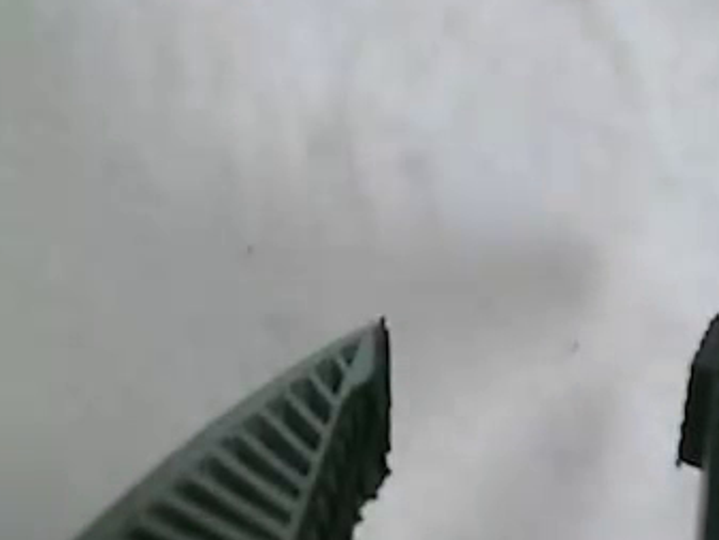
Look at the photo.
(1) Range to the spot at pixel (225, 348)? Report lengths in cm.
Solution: Roughly 15.7 cm from the viewpoint.
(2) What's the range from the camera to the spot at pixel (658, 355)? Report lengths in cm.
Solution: About 13.9 cm.
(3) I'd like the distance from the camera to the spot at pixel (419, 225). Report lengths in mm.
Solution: Around 145 mm.
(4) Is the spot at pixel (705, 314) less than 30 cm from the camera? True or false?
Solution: true
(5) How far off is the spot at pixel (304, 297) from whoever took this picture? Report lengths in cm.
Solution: 15.2 cm.
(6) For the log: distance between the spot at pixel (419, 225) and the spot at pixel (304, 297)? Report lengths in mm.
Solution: The distance is about 22 mm.
